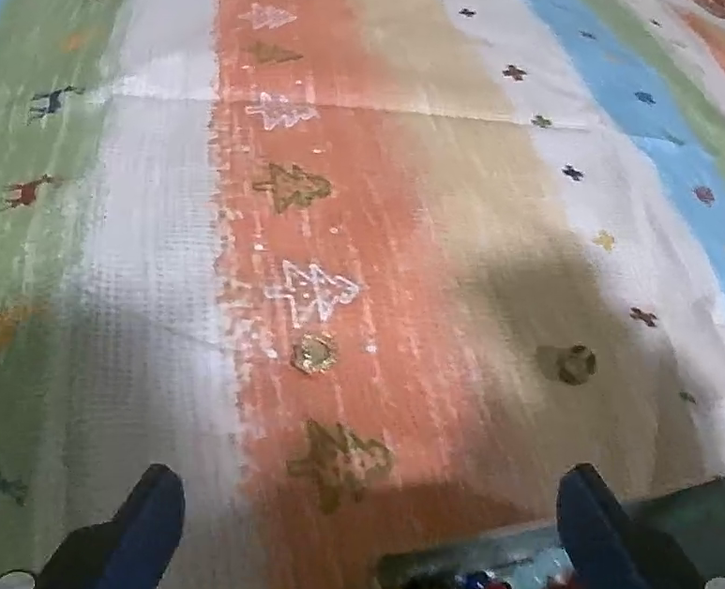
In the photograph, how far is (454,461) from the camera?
23.3 centimetres

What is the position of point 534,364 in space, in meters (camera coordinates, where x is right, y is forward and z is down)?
(0.084, 0.272, 0.034)

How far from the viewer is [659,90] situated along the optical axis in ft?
1.66

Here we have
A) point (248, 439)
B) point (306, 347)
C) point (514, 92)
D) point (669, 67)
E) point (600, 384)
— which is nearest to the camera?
point (248, 439)

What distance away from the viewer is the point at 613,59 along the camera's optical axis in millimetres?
516

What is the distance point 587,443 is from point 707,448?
0.250 feet

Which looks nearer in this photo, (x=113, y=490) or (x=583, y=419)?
(x=113, y=490)

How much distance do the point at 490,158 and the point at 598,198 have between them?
8.1 cm

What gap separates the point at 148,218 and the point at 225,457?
12.7 cm

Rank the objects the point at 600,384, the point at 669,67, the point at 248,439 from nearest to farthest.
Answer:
the point at 248,439 → the point at 600,384 → the point at 669,67

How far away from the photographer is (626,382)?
27.7 cm

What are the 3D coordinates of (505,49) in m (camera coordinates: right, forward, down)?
(0.125, 0.464, -0.217)

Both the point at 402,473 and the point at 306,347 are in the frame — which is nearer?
the point at 402,473

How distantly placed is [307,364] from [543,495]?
0.12 meters

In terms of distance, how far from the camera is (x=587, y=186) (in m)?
0.37

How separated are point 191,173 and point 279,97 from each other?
3.59 inches

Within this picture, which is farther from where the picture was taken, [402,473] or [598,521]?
[402,473]

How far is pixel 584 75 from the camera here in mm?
471

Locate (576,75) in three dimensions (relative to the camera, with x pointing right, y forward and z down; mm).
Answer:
(190, 468, -199)

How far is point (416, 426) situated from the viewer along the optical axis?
0.24 metres

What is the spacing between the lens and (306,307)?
26.0 cm

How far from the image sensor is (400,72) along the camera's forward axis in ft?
1.31

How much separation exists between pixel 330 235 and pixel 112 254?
10.8 cm
